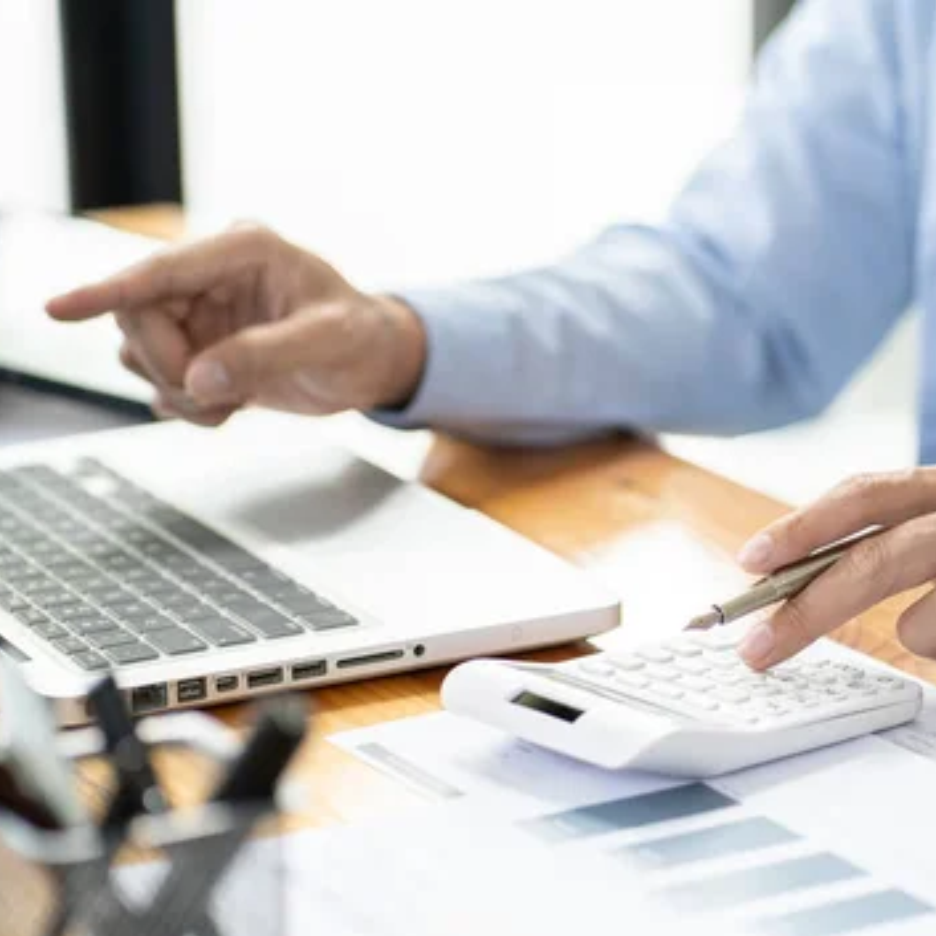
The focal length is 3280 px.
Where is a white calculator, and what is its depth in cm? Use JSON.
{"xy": [682, 706], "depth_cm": 104.5}
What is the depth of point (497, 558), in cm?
121.5
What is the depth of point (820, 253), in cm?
158.8
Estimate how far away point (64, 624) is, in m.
1.120
